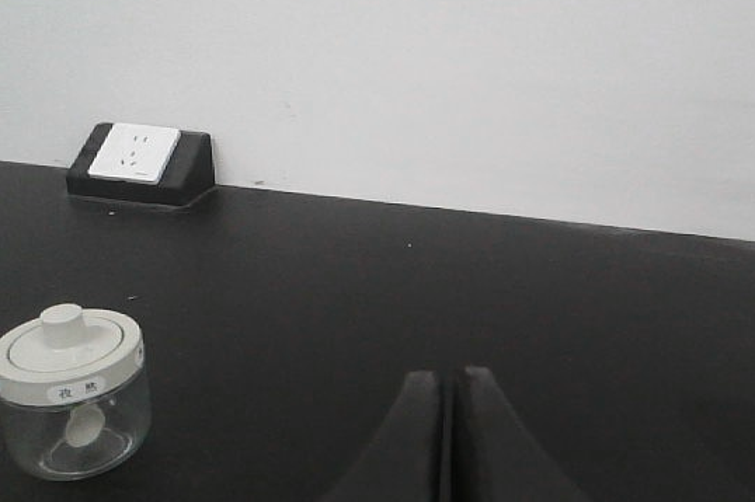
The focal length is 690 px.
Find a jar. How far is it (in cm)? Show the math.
Pixel: (73, 391)
Edge pixels: (75, 304), (75, 480)
Span in the image = 480 − 304 = 176 px
Actual span ≈ 10.5 cm
Distance from the camera = focal length × actual span / span in the image = 690 × 10.5 / 176 = 41.2 cm
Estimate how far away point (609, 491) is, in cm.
44.5
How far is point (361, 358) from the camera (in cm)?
56.1
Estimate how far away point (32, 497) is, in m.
0.41
